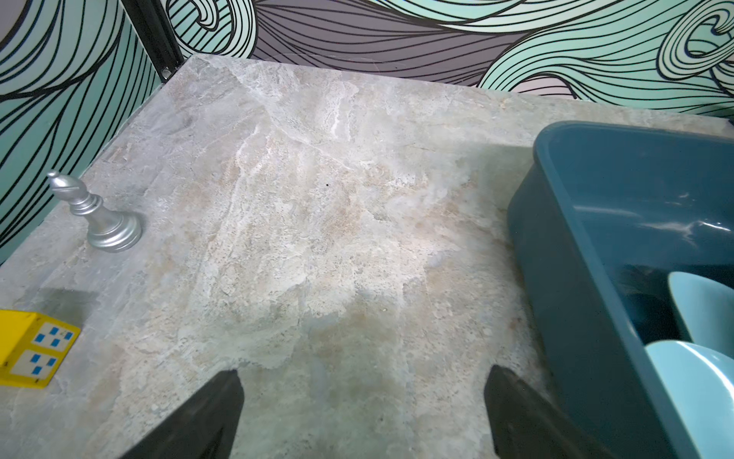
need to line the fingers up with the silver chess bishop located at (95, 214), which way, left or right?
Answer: left
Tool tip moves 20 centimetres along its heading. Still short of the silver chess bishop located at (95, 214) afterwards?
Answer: no
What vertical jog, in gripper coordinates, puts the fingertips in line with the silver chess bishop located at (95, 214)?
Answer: up by 2.4 centimetres
